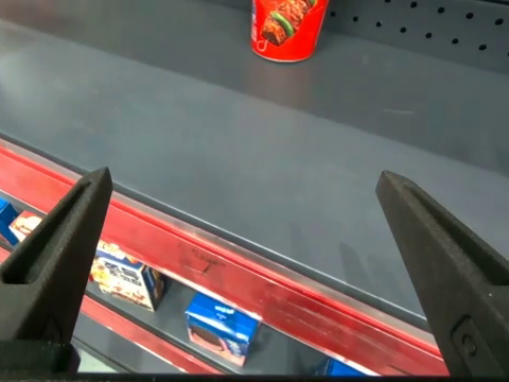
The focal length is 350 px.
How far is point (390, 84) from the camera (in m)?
0.333
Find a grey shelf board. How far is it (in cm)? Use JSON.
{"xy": [248, 142], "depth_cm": 28.1}
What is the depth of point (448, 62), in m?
0.360
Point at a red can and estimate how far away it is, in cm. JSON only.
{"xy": [285, 19], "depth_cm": 31.7}
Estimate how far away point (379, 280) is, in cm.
21.1
